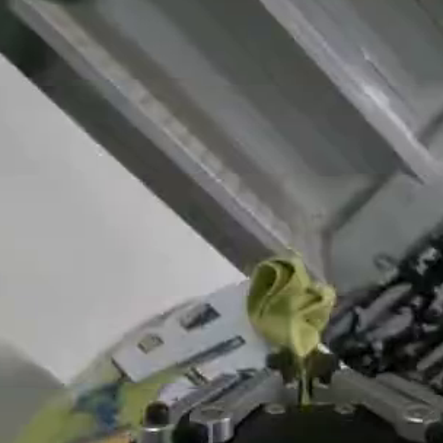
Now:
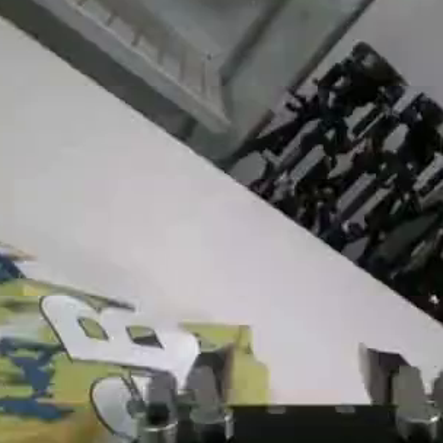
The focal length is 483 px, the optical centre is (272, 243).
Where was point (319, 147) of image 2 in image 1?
[407, 310]
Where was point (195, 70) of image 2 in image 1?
[302, 230]
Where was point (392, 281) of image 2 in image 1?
out of view
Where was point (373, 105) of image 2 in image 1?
out of view
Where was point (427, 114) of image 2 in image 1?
out of view
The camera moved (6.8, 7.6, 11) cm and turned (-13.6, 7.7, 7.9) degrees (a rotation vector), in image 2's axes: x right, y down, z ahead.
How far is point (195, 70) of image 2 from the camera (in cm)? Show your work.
Same point in image 1: (302, 230)
Lens distortion: small
Without the rotation = (302, 230) rotated by (13.6, -7.7, -7.9) degrees = (226, 113)
Disparity in y = 113 - 70 = 43 px
Pixels from centre = 113 - 243 = -130 px
Depth = (focal length * move down - pixels from centre * move ahead) / disparity = (483 * 7.6 - (-130) * 11) / 43 = (3670.8 - (-1430)) / 43 = 5100.8 / 43 = 118.6 cm
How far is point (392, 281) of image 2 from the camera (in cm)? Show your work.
Same point in image 1: out of view, so can't triangulate
Depth: about 152.2 cm
